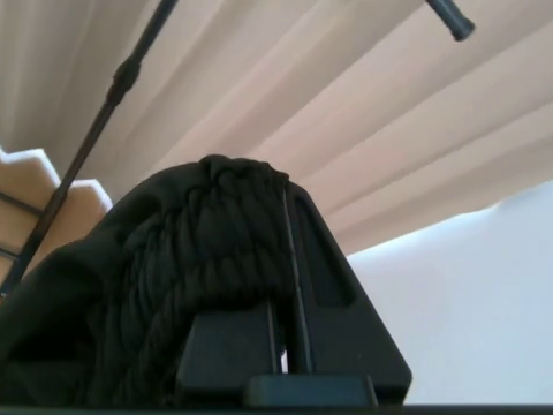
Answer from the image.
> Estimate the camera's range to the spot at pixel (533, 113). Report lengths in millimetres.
It's roughly 840 mm from the lens.
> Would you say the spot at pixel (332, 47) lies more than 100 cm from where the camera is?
no
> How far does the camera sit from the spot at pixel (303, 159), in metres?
That's 1.032 m.
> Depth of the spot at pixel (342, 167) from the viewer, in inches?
Estimated at 41.0 in.
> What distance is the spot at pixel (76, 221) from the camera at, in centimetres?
Estimated at 124.5 cm.
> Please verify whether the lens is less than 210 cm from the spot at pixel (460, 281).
yes
